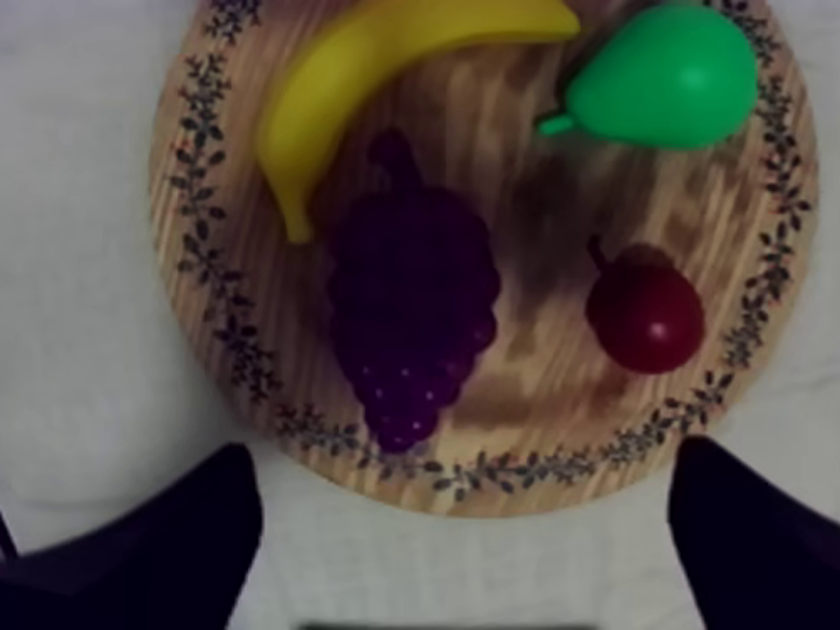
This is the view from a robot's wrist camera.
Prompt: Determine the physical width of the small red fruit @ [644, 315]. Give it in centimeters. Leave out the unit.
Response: 5.0

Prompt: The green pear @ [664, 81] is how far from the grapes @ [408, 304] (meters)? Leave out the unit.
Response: 0.125

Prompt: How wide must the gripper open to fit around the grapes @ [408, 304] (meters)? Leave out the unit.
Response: 0.062

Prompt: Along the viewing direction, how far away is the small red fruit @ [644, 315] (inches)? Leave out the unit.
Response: 10.1

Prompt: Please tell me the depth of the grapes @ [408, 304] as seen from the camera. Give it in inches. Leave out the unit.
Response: 9.1

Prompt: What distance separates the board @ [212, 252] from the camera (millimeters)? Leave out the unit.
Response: 249

